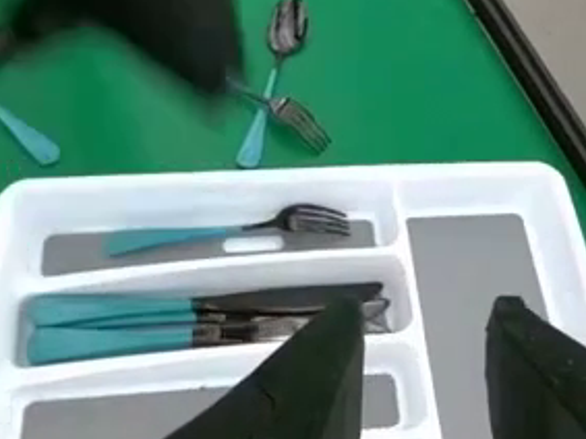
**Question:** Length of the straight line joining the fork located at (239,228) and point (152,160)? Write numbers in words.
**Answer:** Nine centimetres

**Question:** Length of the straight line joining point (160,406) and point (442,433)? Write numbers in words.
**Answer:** Eighteen centimetres

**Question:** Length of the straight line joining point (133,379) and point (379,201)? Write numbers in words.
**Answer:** Twenty centimetres

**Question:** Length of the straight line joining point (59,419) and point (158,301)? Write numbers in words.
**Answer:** Nine centimetres

